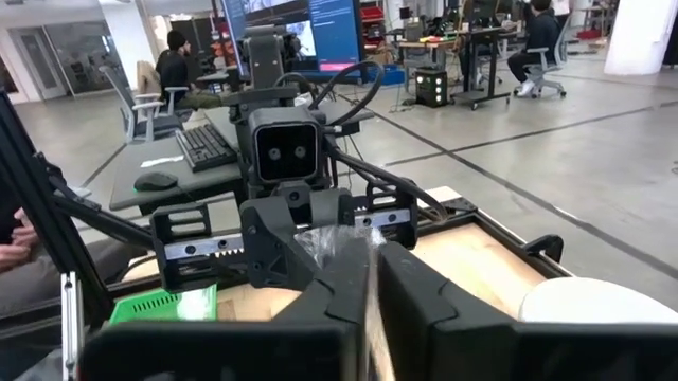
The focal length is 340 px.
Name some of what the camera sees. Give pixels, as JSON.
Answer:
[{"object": "crinkled clear film", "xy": [333, 241]}]

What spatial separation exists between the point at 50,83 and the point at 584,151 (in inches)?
278.15

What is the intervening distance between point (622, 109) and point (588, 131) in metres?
1.049

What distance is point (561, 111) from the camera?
14.517ft

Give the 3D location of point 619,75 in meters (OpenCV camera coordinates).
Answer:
(4.409, -1.845, 5.378)

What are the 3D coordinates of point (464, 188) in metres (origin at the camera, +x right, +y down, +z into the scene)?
(1.016, -0.028, 2.804)

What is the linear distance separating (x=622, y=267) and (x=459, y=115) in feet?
10.503

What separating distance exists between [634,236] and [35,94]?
285.33 inches

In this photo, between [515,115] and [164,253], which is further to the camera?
[515,115]

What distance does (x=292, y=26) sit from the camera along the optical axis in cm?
108.5

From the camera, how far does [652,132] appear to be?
11.477 ft

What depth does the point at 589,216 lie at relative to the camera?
2.298 m

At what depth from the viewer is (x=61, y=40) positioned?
4.968 metres

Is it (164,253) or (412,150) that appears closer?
(164,253)

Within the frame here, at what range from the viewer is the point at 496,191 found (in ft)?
8.968

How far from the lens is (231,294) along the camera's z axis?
616mm

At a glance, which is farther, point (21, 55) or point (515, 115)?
point (21, 55)

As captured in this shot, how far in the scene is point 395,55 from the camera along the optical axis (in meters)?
5.779
